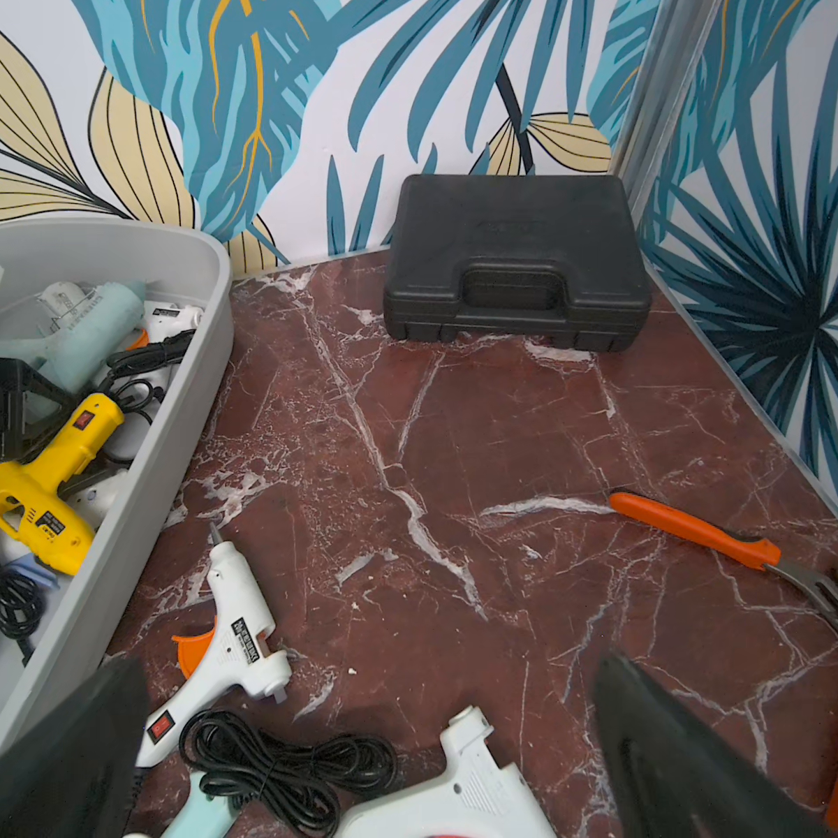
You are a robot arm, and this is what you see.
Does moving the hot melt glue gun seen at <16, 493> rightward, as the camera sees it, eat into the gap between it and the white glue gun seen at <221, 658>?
Yes.
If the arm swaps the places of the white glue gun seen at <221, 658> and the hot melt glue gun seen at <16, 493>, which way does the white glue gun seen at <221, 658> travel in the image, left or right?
Left.
